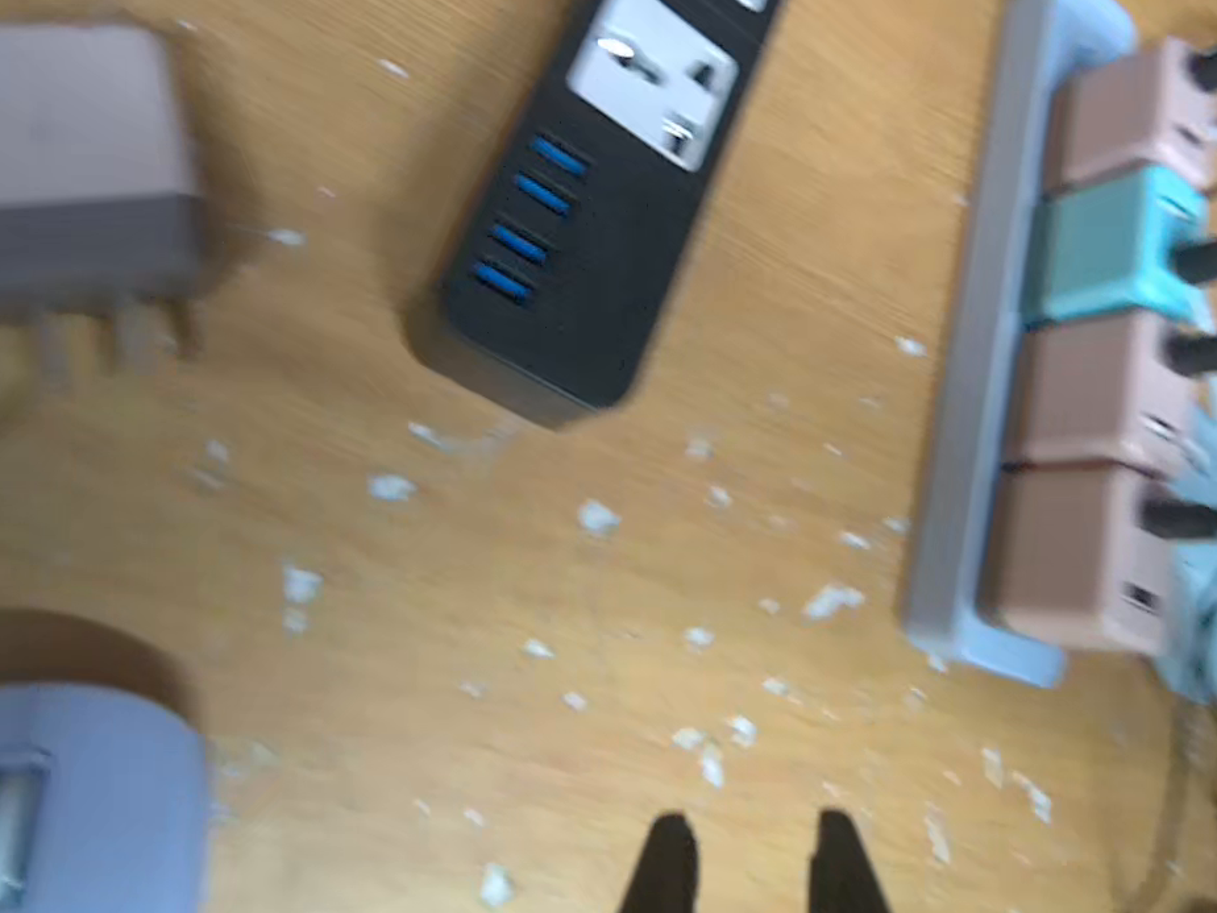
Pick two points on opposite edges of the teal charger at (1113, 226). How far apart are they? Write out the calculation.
True span ≈ 3.7 cm
Edges: (1112, 178), (1116, 310)
Span in the image = √((1116 − 1112)² + (310 − 178)²) = 132 px
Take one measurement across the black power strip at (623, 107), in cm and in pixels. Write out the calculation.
True span ≈ 4.6 cm
Edges: (547, 69), (721, 158)
Span in the image = √((721 − 547)² + (158 − 69)²) = 195 px
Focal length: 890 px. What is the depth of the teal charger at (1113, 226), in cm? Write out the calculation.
Distance from the camera = focal length × true span / span in the image = 890 × 3.7 / 132 = 24.9 cm
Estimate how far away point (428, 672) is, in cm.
19.8
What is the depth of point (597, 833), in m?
0.213
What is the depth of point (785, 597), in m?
0.249
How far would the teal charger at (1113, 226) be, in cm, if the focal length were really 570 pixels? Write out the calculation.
Distance from the camera = focal length × true span / span in the image = 570 × 3.7 / 132 = 16.0 cm
